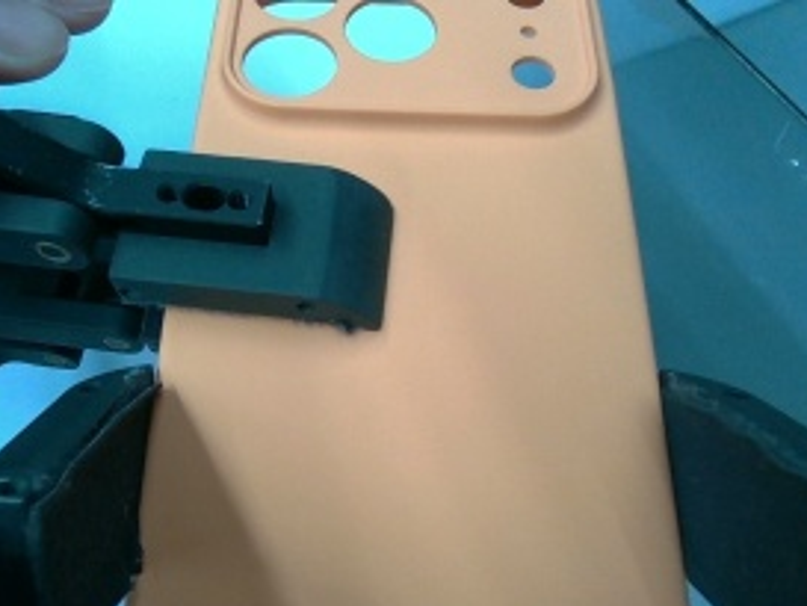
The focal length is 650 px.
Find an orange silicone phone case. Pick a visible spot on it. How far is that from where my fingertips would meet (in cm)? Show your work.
Where the fingertips would meet: pixel (386, 391), depth ≈ 11.2 cm
Orange silicone phone case: pixel (409, 524), depth ≈ 7.9 cm
Ahead = object depth - fingertip depth = 7.9 - 11.2 = -3.3 cm
Right of the fingertips ≈ 0.0 cm
Down from the fingertips ≈ 1.4 cm
Total distance = √(ahead² + right² + down²) = √((-3.3)² + 0.0² + 1.4²) = 3.6 cm
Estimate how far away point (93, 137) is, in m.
0.107
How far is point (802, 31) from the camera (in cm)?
22.7
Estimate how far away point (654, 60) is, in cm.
23.3
